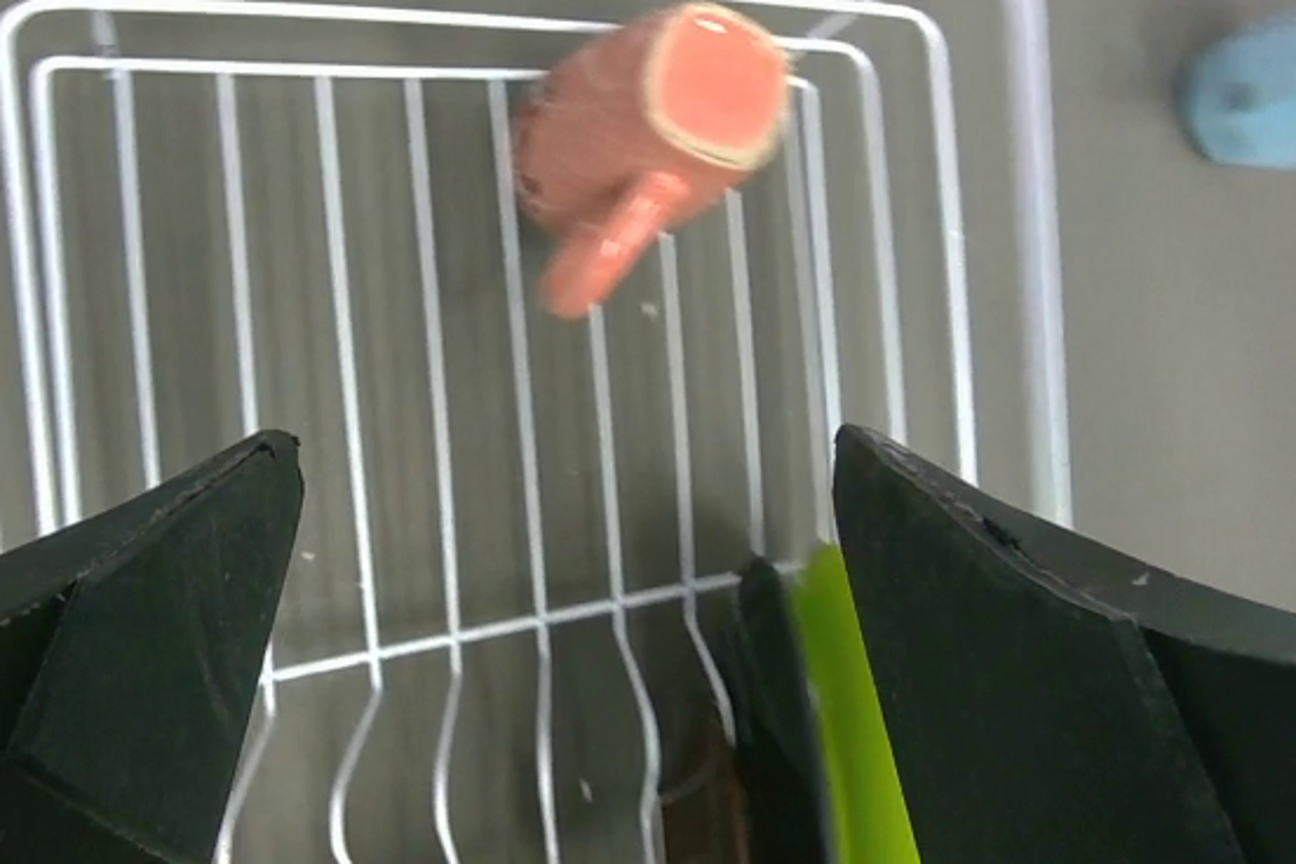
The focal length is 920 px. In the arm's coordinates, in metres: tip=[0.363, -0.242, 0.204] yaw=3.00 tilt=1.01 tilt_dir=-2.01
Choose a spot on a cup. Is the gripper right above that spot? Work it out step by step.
Cup: at (663, 113)
Where the gripper would land: (347, 425)
Error right in the image ≈ 0.060 m
Error up in the image ≈ 0.084 m
Image right, in the arm's axes = (cos(yaw), sin(yaw)) = (cos(3.00), sin(3.00)) = (-0.990, 0.141)
Image up, in the arm's axes = (-sin(yaw), cos(yaw)) = (-0.141, -0.990)
Move = error right × image right + error up × image up = 0.060 × (-0.990, 0.141) + 0.084 × (-0.141, -0.990) = (-0.071, -0.075) m
Target = tip + move = (0.363, -0.242) + (-0.071, -0.075) = (0.292, -0.317) m
Distance to move = √((-0.071)² + (-0.075)²) = 0.103 m
Lined up (within 0.02 m)? 0.103 ≥ 0.02, so no
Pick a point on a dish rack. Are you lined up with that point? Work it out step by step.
Dish rack: at (186, 219)
Where the gripper would land: (347, 425)
Error right in the image ≈ -0.053 m
Error up in the image ≈ 0.067 m
Image right, in the arm's axes = (cos(yaw), sin(yaw)) = (cos(3.00), sin(3.00)) = (-0.990, 0.141)
Image up, in the arm's axes = (-sin(yaw), cos(yaw)) = (-0.141, -0.990)
Move = error right × image right + error up × image up = -0.053 × (-0.990, 0.141) + 0.067 × (-0.141, -0.990) = (0.043, -0.074) m
Target = tip + move = (0.363, -0.242) + (0.043, -0.074) = (0.406, -0.316) m
Distance to move = √(0.043² + (-0.074)²) = 0.086 m
Lined up (within 0.02 m)? 0.086 ≥ 0.02, so no
